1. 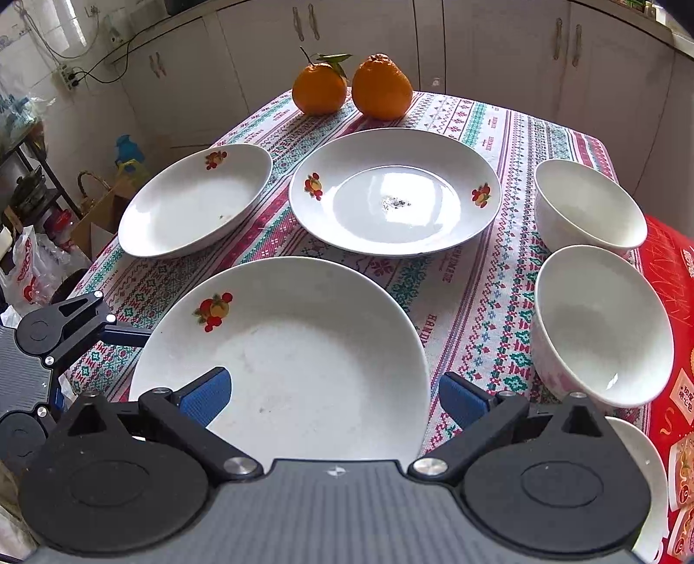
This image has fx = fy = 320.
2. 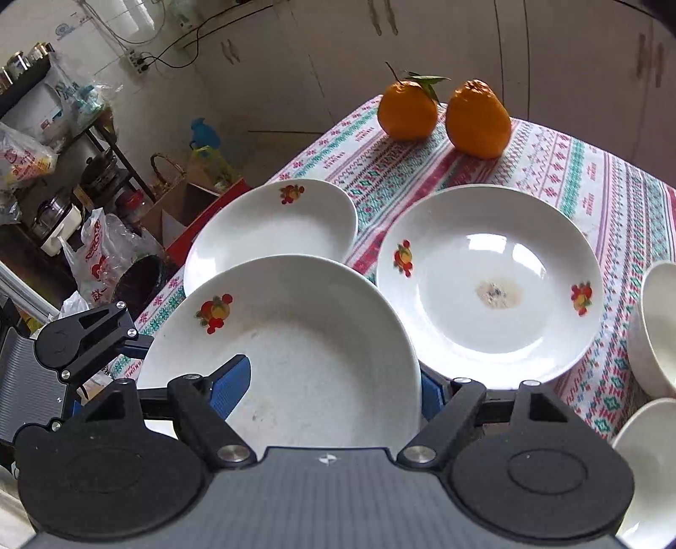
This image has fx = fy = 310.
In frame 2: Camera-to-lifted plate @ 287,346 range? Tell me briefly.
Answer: Estimated at 170 mm.
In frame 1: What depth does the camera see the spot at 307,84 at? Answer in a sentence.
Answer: Its depth is about 375 mm.
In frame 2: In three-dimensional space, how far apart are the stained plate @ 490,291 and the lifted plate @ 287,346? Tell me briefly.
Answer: About 166 mm apart.
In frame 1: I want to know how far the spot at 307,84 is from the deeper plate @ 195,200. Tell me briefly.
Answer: Roughly 222 mm in a straight line.
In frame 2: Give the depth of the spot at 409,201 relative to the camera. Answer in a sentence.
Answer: That's 308 mm.
